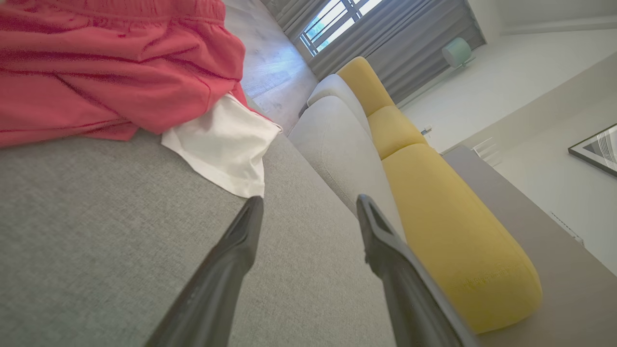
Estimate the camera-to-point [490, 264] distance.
Around 0.729 meters
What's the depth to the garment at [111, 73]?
Around 0.140 meters
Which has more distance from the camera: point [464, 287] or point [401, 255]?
Point [464, 287]
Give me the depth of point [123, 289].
Around 0.127 meters
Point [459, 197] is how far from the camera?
Around 1.019 meters
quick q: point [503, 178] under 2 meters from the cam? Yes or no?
Yes
